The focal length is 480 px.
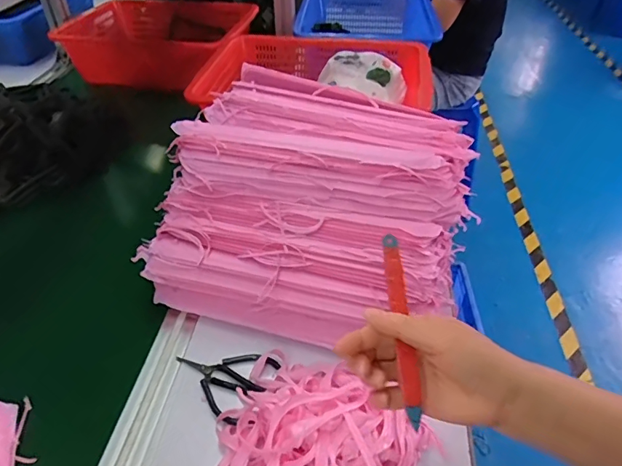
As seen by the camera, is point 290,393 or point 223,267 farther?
point 223,267

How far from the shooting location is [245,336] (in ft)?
1.77

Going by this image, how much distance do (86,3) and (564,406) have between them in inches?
56.61

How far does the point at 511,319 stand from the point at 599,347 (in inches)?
9.51

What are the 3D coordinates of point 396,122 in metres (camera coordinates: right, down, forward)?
(0.109, -0.140, 0.610)

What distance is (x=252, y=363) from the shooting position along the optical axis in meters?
0.51

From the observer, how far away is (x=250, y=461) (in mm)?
423

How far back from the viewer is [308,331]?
52.1 cm

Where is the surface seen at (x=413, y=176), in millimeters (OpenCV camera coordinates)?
(108, -60, 509)

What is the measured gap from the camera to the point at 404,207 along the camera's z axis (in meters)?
0.51

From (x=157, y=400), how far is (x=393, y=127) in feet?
1.34

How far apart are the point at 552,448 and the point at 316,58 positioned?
0.81m

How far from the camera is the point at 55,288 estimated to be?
2.451ft

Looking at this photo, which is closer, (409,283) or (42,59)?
(409,283)

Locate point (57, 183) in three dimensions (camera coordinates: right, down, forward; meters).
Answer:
(-0.410, -0.080, 0.781)

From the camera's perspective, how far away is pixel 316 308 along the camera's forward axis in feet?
1.66

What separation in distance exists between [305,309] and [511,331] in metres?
1.11

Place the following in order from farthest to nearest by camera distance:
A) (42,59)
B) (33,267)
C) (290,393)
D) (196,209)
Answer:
(42,59), (33,267), (196,209), (290,393)

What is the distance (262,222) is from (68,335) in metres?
0.42

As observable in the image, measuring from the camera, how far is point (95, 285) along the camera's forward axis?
78.4 cm

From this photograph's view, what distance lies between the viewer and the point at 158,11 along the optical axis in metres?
1.21

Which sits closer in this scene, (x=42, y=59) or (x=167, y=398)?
(x=167, y=398)

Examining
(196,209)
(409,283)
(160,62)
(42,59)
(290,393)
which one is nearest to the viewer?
(290,393)
